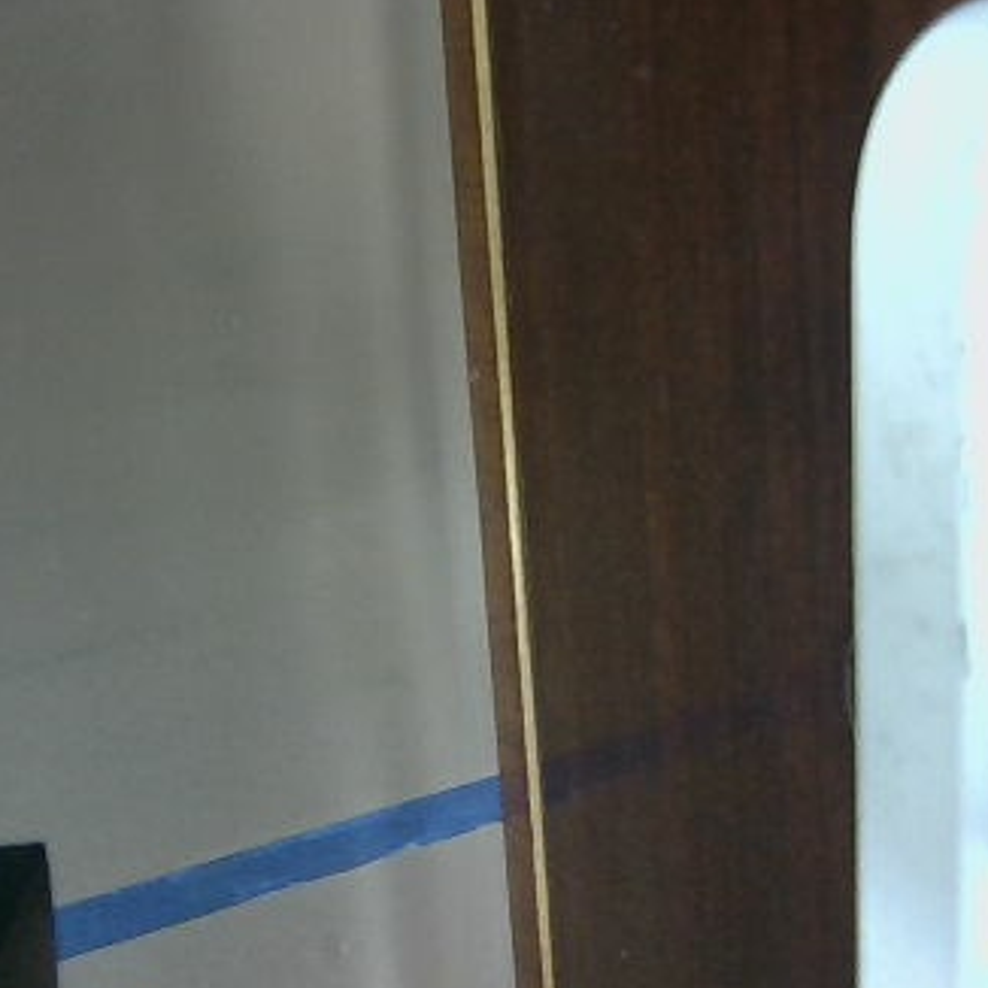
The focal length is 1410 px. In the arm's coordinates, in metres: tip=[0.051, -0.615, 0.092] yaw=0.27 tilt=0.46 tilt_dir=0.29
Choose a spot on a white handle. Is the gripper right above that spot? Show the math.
White handle: pixel (983, 101)
Spot straight below the gripper: (190, 640)
Gap right in the image: about 0.020 m
Gap up in the image: about 0.082 m
Image right, in the arm's axes = (cos(yaw), sin(yaw)) = (cos(0.27), sin(0.27)) = (0.964, 0.267)
Image up, in the arm's axes = (-sin(yaw), cos(yaw)) = (-0.267, 0.964)
Move = gap right * image right + gap up * image up = 0.020 * (0.964, 0.267) + 0.082 * (-0.267, 0.964) = (-0.003, 0.084) m
New position = tip + move = (0.051, -0.615) + (-0.003, 0.084) = (0.048, -0.531) m
Distance to move = sqrt((-0.003)^2 + 0.084^2) = 0.084 m
Lined up (within 0.02 m)? 0.084 >= 0.02, so no
